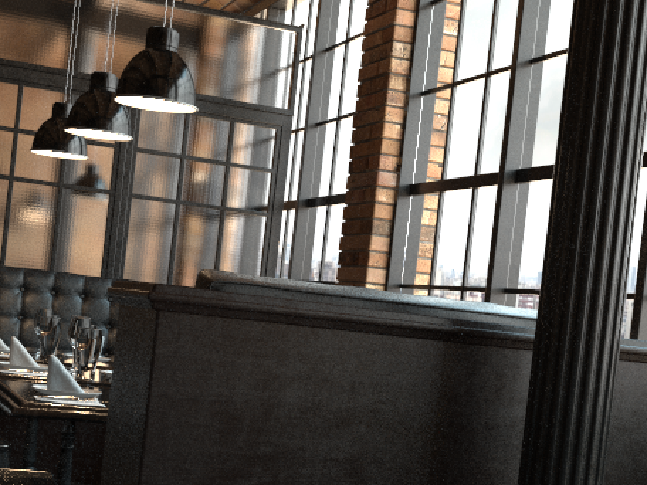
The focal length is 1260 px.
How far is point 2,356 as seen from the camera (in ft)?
19.9

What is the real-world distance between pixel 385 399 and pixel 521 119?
3.15 metres

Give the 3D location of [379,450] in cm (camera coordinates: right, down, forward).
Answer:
(13, 50, 299)

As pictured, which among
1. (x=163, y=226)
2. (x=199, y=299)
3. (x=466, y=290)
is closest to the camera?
(x=199, y=299)

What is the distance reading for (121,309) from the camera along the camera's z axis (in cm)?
319

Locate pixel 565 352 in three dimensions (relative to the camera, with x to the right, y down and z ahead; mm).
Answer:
(551, 250, 2832)

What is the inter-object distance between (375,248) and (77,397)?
3.17m

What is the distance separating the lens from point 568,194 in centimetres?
288

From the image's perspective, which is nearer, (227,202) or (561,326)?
(561,326)

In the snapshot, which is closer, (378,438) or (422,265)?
(378,438)

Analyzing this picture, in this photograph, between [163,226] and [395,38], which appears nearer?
[395,38]

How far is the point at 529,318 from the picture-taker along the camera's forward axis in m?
3.34

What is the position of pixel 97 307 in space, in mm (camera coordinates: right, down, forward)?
(-1392, 403, 7836)

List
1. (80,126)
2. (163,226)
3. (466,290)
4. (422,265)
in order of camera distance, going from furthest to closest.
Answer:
(163,226) → (422,265) → (466,290) → (80,126)

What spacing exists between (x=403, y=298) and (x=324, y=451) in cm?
49

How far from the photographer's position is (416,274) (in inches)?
269

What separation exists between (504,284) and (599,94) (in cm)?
304

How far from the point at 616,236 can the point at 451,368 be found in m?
0.52

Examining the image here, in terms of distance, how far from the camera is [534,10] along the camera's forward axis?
5.93 meters

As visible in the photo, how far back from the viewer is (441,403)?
10.00ft

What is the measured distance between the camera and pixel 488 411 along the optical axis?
122 inches

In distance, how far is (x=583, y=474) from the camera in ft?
9.26

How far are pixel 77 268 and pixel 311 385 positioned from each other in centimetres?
556
